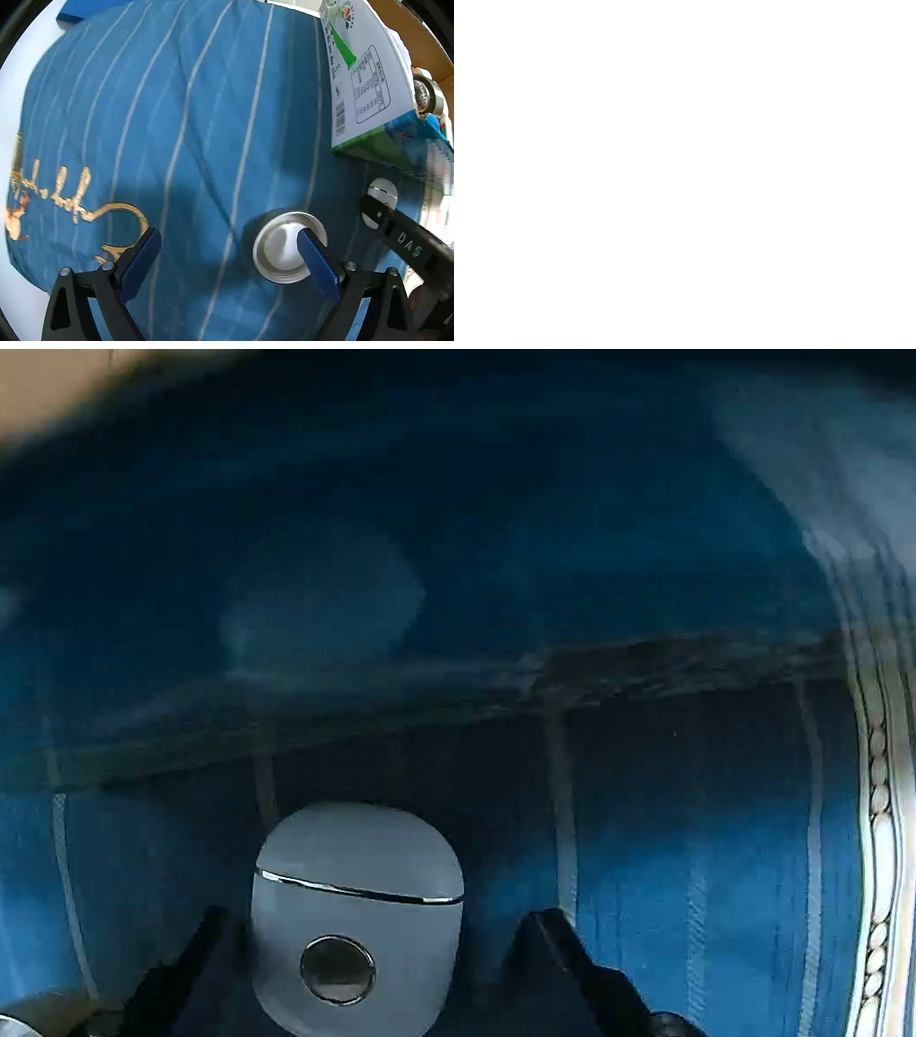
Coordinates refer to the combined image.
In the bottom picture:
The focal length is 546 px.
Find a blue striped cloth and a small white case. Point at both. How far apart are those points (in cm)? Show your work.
Blue striped cloth: pixel (697, 839), depth ≈ 11.3 cm
Small white case: pixel (359, 937), depth ≈ 10.3 cm
Difference across the image ≈ 8.0 cm
Depth difference = 11.3 − 10.3 = 1.0 cm
Total distance = √(difference across the image² + depth difference²) = √(8.0² + 1.0²) = 8.1 cm
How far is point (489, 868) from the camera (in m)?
0.120
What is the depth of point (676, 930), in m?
0.113
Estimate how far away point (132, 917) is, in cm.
13.4
